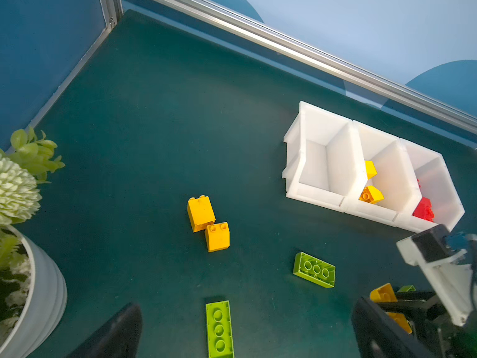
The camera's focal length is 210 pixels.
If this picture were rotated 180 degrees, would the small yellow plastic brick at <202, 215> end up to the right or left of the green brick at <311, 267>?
Right.

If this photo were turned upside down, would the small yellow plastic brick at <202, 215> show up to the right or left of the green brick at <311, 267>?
Right.

